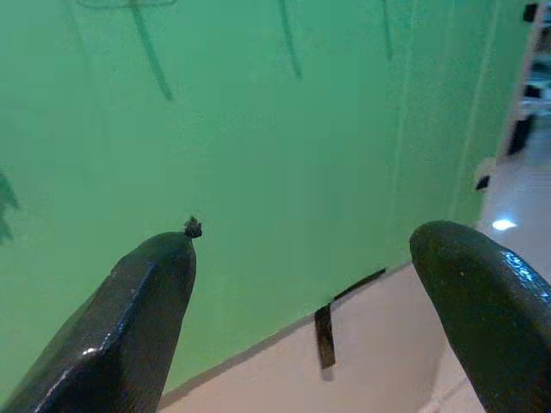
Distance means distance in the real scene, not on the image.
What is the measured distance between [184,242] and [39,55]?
0.143 metres

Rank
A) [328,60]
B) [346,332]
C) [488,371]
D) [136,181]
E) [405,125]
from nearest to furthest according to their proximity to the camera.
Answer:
[488,371] < [136,181] < [328,60] < [405,125] < [346,332]

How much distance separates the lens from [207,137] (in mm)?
230

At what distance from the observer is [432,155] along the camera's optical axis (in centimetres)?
36.4

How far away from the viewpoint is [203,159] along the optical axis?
0.770 ft

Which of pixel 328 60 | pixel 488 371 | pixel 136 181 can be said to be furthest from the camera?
pixel 328 60

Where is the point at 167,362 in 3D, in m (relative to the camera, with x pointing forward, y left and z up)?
(0.080, 0.025, -0.036)

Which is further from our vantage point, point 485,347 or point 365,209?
point 365,209

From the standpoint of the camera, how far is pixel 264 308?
33.2 cm

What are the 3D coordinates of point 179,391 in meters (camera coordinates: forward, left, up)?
(0.321, 0.091, -0.170)

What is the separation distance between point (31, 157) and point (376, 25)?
0.805ft

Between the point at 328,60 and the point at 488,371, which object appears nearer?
the point at 488,371

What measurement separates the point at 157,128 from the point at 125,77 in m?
0.033

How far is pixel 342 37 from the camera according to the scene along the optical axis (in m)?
0.253

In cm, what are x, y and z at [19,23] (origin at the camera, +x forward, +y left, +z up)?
(15.9, 11.7, 8.3)

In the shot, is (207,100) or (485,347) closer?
(485,347)

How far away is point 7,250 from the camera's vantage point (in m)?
0.195

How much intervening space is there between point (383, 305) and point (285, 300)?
0.572ft

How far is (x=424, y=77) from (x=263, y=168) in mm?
171

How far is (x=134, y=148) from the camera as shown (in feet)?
0.683

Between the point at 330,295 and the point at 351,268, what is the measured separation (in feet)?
0.123

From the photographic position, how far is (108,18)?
0.176 meters

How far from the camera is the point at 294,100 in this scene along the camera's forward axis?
9.97 inches
